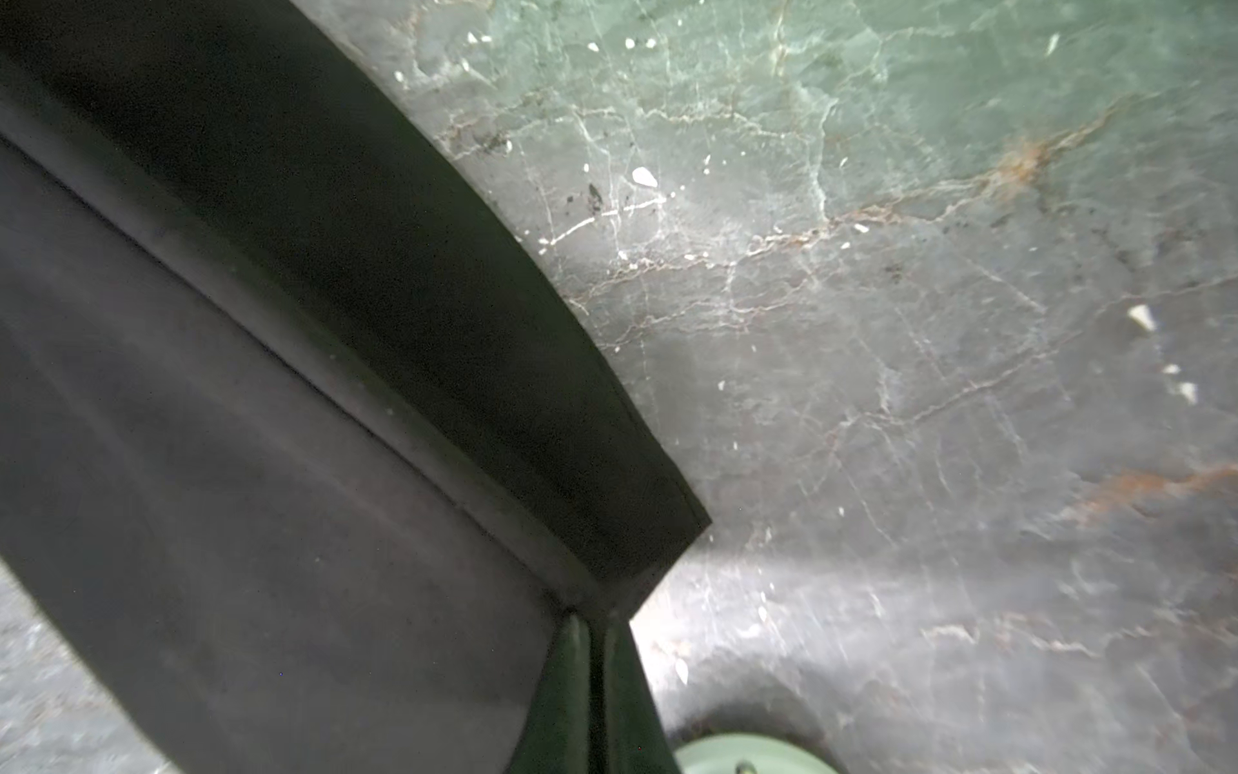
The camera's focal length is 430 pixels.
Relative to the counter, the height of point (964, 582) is 0.0 cm.
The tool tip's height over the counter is 5.8 cm.
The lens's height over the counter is 15.3 cm.
